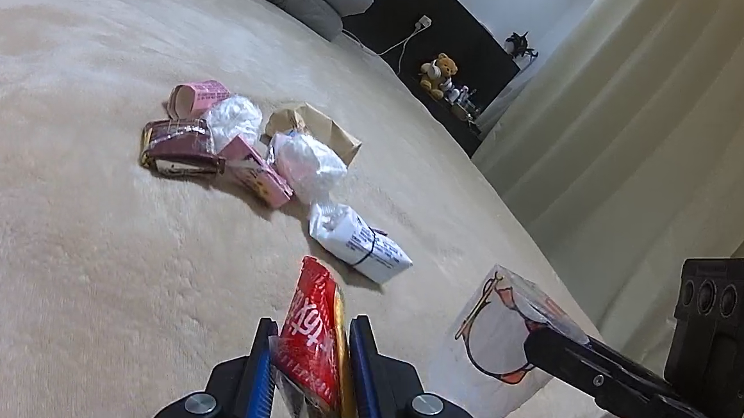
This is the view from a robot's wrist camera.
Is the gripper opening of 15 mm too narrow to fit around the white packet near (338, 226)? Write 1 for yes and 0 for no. 1
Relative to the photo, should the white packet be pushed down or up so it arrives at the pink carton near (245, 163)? Up
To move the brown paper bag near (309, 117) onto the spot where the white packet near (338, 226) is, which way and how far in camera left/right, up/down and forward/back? 23 mm right, 112 mm down and 101 mm back
